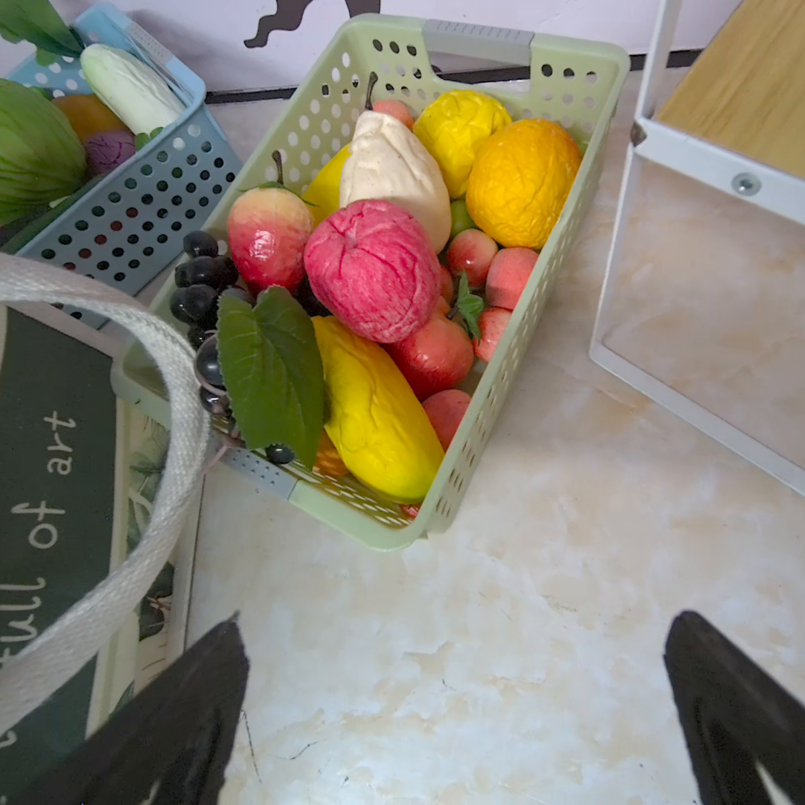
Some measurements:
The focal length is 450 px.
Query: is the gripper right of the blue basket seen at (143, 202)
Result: Yep
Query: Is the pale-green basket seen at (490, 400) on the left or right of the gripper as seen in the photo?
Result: It's right for the pale-green basket seen at (490, 400).
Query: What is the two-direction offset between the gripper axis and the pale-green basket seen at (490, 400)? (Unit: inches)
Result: The gripper should go 1 in right and 1 in down.
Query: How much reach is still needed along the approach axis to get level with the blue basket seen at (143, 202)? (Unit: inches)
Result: 12 in ahead.
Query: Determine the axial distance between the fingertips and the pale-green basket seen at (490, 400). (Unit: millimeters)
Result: Around 141 mm to go.
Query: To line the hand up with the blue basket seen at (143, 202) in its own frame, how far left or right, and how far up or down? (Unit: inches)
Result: To line the gripper up with the blue basket seen at (143, 202) in its own frame, it should move 10 in left and 2 in up.
